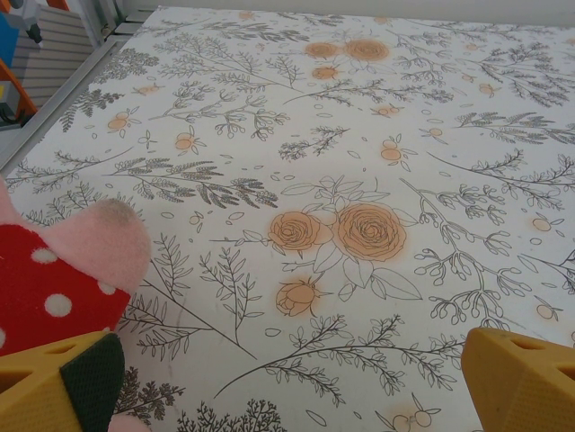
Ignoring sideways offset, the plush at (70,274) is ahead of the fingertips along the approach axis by 33 millimeters.
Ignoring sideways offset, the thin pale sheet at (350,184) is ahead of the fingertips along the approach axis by 135 millimeters.
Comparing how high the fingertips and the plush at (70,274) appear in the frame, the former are lower.
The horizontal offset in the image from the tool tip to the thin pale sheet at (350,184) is 38 millimeters to the right.
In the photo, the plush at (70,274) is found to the left of the gripper.
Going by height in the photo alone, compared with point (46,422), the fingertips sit higher.
